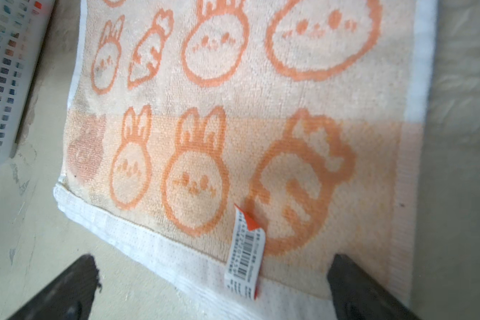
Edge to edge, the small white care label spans 16 mm.
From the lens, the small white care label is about 118 mm away.
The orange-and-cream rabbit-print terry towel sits 128 mm from the camera.
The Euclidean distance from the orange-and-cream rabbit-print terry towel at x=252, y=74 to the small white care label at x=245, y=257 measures 86 mm.
